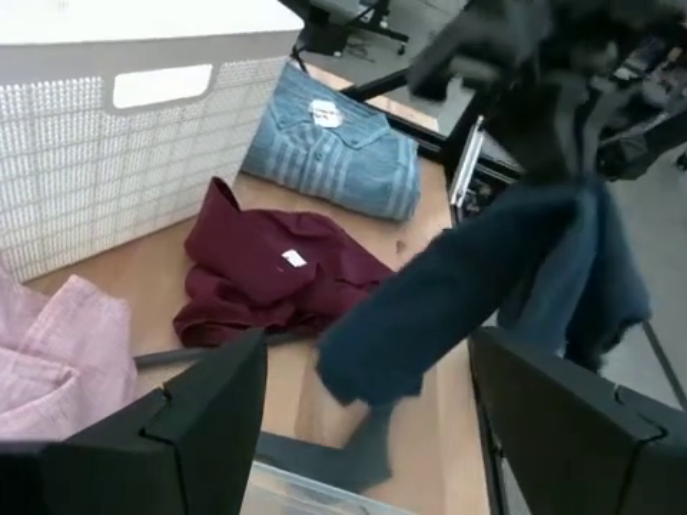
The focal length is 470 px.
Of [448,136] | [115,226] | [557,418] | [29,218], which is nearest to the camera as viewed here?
[557,418]

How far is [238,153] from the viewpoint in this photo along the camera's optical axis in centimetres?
46.8

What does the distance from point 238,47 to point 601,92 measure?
10.03 inches

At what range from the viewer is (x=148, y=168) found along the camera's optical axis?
0.38m

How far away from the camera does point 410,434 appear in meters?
0.42

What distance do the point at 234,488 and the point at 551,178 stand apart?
25.7 centimetres

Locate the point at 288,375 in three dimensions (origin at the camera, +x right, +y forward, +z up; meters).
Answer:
(-0.050, 0.415, -0.106)

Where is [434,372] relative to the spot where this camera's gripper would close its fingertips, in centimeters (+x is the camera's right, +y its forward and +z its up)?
(8.9, 37.7, -10.0)

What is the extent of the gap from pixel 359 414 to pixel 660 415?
37.0 cm

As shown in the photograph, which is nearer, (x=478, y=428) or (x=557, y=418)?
(x=557, y=418)

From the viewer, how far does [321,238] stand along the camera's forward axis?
0.54m

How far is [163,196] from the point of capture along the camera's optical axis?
0.43m

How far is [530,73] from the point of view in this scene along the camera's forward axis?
0.27 meters

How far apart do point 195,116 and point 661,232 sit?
4158 millimetres

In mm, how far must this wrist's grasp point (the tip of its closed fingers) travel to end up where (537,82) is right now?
224

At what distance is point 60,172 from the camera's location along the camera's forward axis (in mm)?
313

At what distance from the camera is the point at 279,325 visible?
42.2cm

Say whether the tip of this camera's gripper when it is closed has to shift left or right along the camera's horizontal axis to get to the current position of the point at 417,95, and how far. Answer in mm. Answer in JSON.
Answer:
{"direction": "right", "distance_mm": 35}

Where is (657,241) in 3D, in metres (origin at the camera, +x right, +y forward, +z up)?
(2.321, 3.496, 0.121)

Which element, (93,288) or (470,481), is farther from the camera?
(470,481)

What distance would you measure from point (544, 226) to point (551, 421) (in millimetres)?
196

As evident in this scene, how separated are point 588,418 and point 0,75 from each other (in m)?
0.30

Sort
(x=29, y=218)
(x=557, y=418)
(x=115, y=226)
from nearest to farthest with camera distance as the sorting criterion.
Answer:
(x=557, y=418) → (x=29, y=218) → (x=115, y=226)

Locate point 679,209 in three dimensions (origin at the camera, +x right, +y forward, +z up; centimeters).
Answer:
(293.8, 414.8, 41.9)

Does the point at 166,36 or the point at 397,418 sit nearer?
the point at 166,36

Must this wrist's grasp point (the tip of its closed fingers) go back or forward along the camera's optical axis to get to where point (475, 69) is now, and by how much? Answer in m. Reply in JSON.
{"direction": "forward", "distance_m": 0.146}

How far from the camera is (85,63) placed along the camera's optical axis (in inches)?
10.47
